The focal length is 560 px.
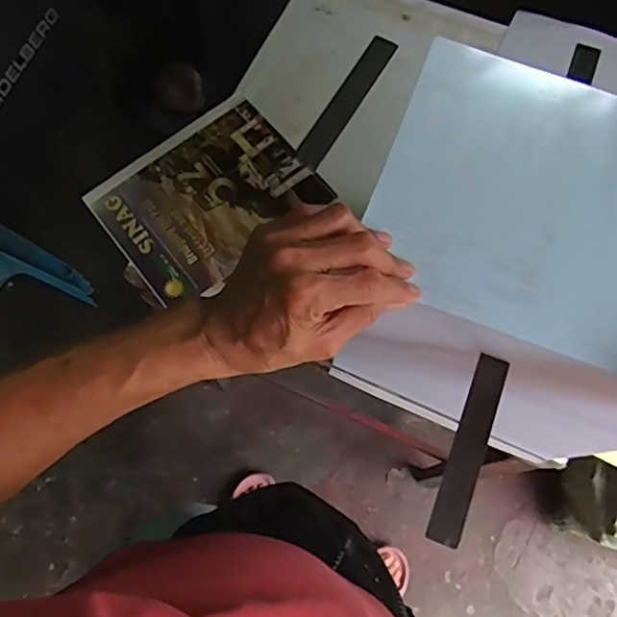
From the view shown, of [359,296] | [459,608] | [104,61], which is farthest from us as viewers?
[104,61]

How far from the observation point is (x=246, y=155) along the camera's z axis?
81.3 cm

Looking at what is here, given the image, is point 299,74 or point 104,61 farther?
point 104,61

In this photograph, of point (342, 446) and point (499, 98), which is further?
point (342, 446)

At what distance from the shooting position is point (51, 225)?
170.2 centimetres

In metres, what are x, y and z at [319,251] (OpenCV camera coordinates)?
(0.007, -0.034, 0.330)

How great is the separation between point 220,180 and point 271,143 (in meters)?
0.093

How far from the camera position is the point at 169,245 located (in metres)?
0.769

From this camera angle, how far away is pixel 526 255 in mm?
387

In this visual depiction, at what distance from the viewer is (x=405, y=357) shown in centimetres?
69.3

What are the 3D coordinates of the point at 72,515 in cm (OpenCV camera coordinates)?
(-59.5, 52.2, 141.1)

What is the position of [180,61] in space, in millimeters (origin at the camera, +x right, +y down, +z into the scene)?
(-401, -770, 1748)

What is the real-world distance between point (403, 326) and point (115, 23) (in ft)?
4.893

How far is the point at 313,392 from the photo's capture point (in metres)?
1.450

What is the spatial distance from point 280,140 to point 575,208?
1.670 ft

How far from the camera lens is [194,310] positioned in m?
0.365

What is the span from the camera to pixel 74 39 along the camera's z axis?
1.652m

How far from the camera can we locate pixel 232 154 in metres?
0.816

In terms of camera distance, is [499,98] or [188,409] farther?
[188,409]

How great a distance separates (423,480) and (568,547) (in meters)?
0.382

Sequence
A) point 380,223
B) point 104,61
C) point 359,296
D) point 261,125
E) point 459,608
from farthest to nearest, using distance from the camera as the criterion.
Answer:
point 104,61 > point 459,608 > point 261,125 > point 380,223 > point 359,296

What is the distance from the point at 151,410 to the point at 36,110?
0.962 meters

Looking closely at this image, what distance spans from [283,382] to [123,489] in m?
0.500
